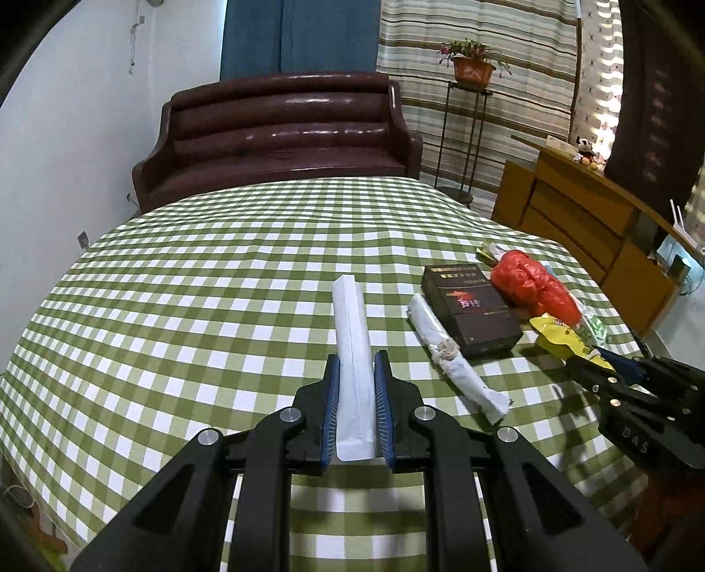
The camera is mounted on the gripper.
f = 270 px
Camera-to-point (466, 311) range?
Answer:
0.192 meters.
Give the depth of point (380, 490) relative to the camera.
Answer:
0.117 meters.
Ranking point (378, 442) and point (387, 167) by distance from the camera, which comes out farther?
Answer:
Point (387, 167).
